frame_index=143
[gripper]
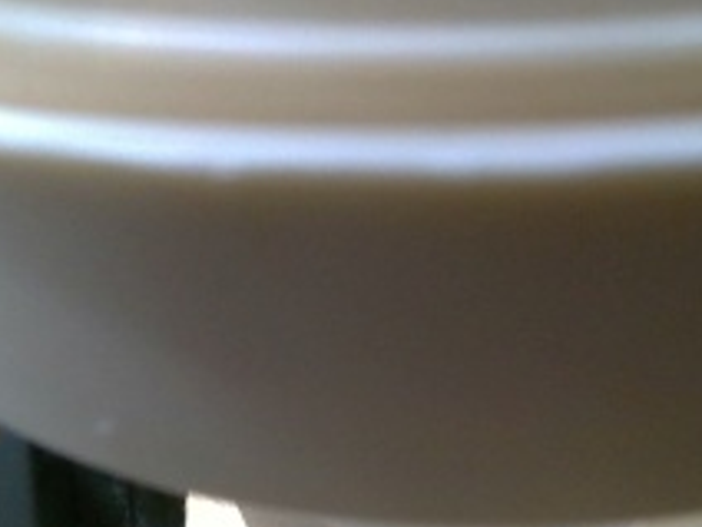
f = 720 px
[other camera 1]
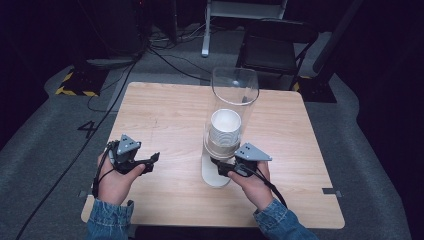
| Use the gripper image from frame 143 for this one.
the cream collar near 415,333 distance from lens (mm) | 52 |
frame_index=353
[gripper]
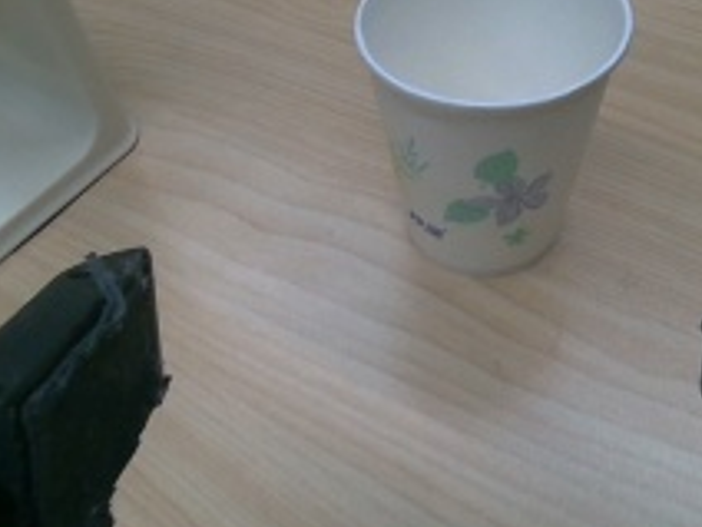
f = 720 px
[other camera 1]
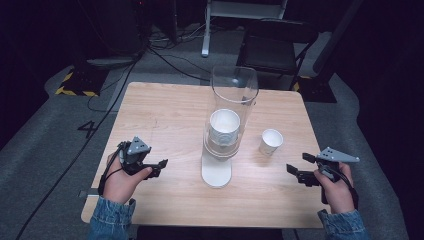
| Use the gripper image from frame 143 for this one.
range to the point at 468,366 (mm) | 53 |
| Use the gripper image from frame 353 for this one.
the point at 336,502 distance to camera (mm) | 194 |
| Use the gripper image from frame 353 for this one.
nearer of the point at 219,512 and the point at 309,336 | point at 219,512 |
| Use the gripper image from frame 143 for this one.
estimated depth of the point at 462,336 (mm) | 52 |
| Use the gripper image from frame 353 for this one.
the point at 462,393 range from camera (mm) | 208 |
